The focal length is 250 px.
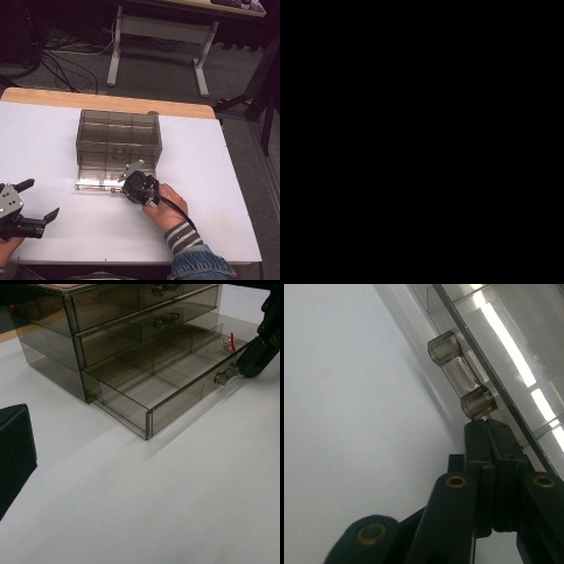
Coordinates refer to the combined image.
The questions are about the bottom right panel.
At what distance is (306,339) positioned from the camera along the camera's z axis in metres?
0.12

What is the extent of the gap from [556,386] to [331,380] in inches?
4.00

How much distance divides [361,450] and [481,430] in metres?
0.05

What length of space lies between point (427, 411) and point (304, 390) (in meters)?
0.05

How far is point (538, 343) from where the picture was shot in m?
0.12

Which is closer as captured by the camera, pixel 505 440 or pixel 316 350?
pixel 505 440

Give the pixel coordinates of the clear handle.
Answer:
(461,372)

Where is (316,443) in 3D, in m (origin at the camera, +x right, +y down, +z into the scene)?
(-0.043, 0.008, 0.109)

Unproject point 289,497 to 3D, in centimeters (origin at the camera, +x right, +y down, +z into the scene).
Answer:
(-5.2, 2.9, 10.6)

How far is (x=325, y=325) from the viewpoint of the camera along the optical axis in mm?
117

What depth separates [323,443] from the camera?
4.31 inches

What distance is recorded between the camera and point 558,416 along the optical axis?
0.11 metres

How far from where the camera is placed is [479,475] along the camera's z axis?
0.07 meters

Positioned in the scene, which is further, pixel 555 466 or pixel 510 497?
pixel 555 466

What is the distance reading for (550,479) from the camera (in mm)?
60

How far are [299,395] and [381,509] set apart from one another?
0.190ft

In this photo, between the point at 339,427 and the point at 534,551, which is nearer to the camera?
the point at 534,551

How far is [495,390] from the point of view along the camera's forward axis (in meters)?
0.09
